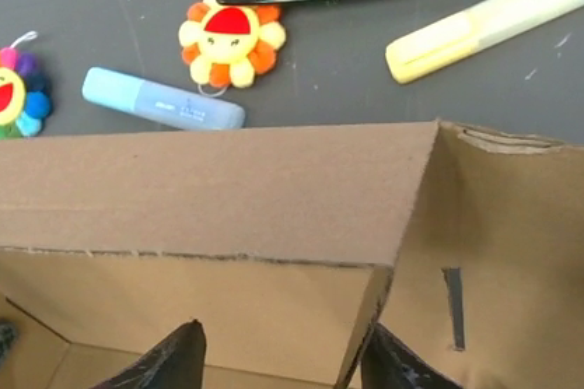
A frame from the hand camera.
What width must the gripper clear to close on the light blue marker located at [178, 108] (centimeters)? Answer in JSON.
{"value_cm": 2.2}

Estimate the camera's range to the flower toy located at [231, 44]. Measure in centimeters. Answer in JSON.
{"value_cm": 32.4}

